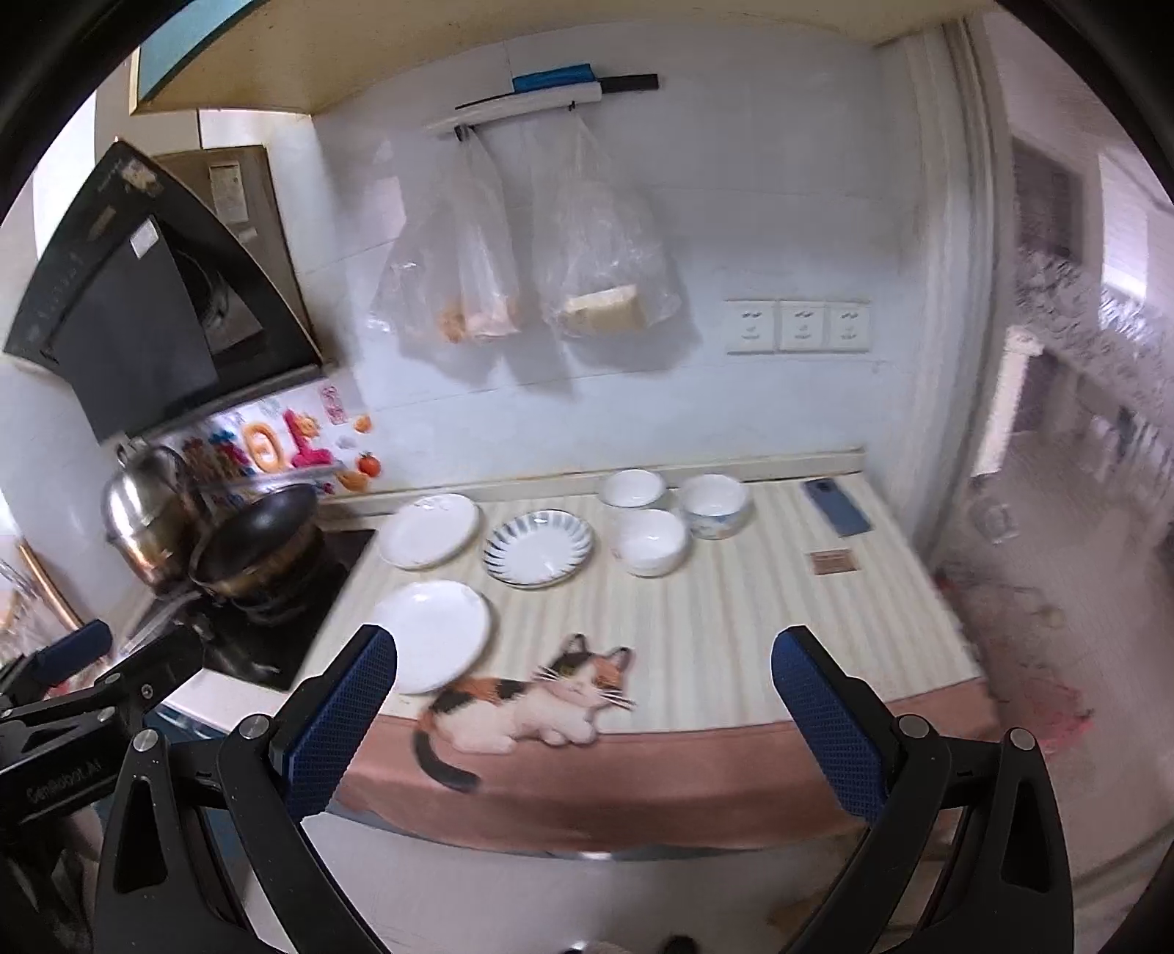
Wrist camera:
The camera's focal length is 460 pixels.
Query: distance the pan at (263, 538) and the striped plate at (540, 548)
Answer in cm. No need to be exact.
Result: 59 cm.
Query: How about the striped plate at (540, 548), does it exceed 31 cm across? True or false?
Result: False.
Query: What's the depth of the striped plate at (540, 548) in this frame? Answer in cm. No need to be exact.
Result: 76 cm.
